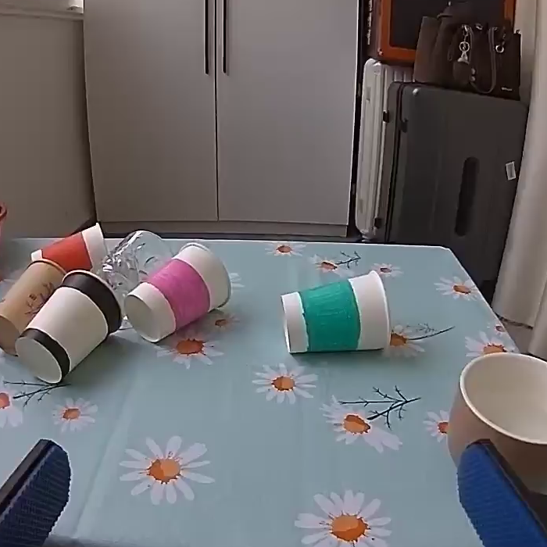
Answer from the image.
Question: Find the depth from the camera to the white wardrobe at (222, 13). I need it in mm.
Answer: About 1434 mm.

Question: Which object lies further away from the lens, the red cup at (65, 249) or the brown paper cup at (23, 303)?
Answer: The red cup.

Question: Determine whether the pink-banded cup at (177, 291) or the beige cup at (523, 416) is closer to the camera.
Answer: The beige cup.

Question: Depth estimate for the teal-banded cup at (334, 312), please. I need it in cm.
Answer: About 41.3 cm.

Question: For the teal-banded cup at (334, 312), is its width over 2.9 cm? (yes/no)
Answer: Yes.

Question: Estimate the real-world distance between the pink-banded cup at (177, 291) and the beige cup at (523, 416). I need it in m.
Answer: About 0.321 m.

